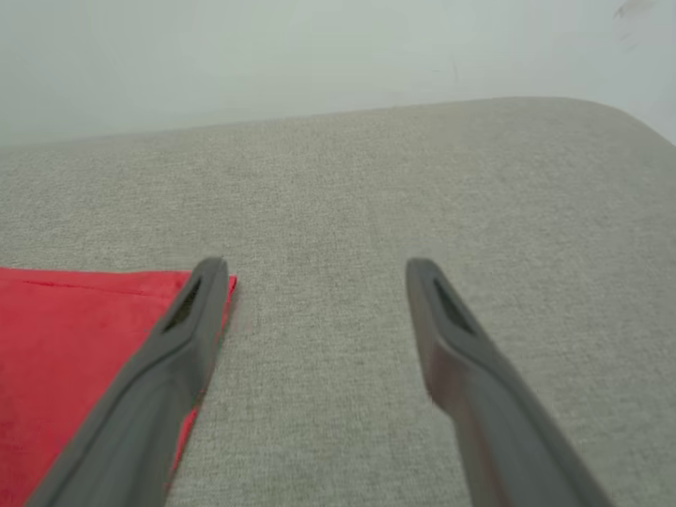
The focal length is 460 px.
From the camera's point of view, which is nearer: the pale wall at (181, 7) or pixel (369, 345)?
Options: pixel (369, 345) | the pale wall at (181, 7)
pixel (369, 345)
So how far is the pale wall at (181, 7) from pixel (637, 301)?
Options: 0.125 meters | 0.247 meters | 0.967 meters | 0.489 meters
0.489 meters
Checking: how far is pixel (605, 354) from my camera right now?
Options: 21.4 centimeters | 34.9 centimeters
21.4 centimeters
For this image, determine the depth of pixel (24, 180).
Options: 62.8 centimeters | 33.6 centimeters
33.6 centimeters
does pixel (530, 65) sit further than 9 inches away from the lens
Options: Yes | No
Yes
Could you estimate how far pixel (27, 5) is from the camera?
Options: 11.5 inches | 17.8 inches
17.8 inches
